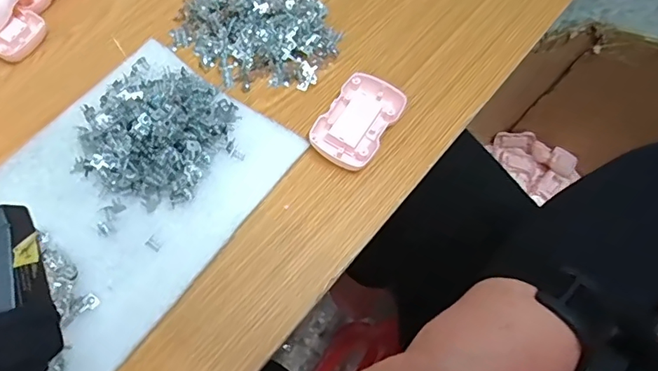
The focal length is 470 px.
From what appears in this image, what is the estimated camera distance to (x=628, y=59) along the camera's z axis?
951 millimetres

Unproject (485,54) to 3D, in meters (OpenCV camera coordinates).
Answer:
(0.148, -0.127, 0.477)

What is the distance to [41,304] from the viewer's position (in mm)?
200

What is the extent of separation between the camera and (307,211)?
0.384m

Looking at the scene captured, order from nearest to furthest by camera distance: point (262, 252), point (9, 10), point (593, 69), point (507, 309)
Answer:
point (507, 309), point (262, 252), point (9, 10), point (593, 69)

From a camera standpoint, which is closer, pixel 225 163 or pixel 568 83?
pixel 225 163

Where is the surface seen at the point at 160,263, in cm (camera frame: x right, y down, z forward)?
(-12.5, 5.8, 34.0)

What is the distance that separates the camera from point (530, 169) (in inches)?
47.88

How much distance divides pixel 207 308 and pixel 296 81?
0.217 metres

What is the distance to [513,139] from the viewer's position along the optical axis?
4.104 feet

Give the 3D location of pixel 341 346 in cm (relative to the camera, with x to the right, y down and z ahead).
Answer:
(2.1, 34.8, 108.0)

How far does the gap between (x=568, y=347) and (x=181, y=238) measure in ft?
0.810

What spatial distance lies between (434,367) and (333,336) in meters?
0.913

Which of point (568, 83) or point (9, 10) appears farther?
point (568, 83)

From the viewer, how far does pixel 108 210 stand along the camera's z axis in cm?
34.7

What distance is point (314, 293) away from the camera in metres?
0.356

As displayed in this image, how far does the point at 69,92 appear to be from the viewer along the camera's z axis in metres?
0.411

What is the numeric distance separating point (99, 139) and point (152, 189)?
62 millimetres

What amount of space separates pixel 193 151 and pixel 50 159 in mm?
122

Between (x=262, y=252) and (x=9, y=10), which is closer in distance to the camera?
(x=262, y=252)

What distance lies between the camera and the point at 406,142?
1.386 feet

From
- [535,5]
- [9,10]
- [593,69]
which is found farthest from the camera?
[593,69]

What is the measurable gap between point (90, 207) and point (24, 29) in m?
0.209
